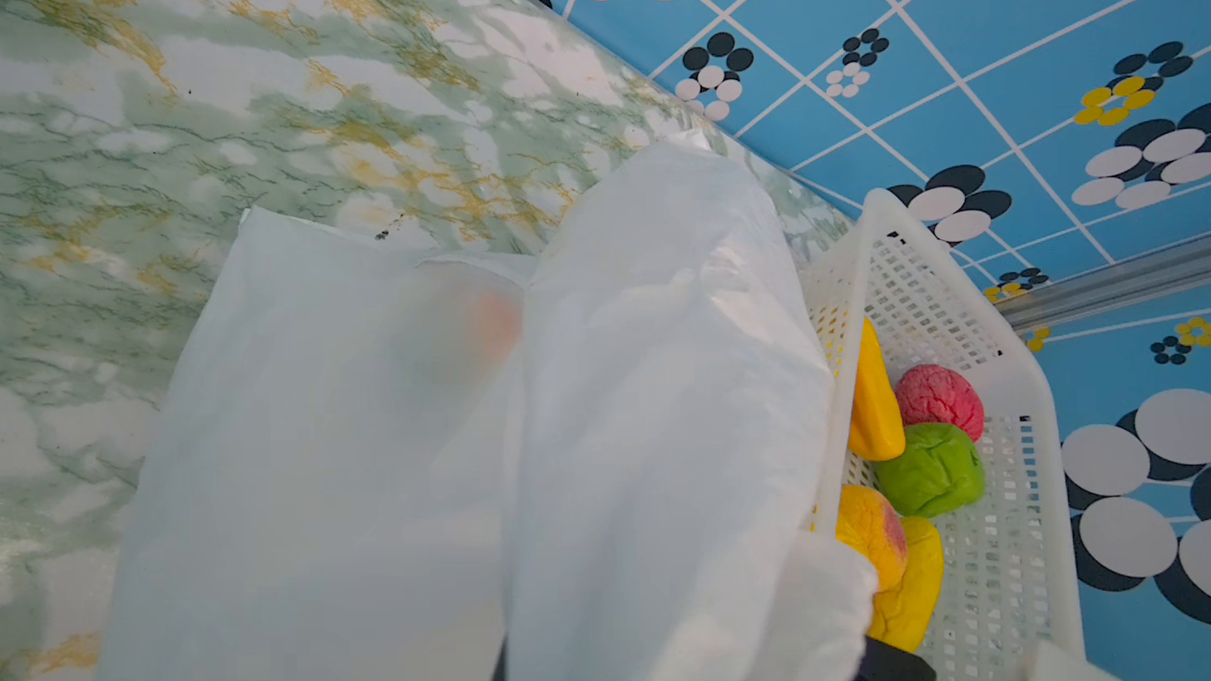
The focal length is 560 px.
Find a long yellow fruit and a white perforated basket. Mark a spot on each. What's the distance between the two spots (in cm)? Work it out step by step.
Long yellow fruit: pixel (878, 422), depth: about 42.9 cm
White perforated basket: pixel (889, 277), depth: about 50.0 cm
Gap across the image: about 11.8 cm
Depth gap = 50.0 - 42.9 = 7.1 cm
Straight-line distance = sqrt(gap across the image^2 + depth gap^2) = sqrt(11.8^2 + 7.1^2) = 13.8 cm
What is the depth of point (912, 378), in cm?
51.1
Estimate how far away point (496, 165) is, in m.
0.393
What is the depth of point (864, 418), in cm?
43.4
